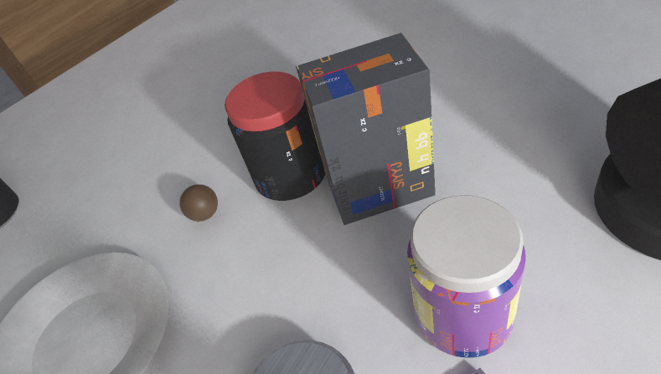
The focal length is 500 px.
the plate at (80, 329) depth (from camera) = 467 mm.
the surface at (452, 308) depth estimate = 330 mm.
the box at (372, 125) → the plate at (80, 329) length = 333 mm.
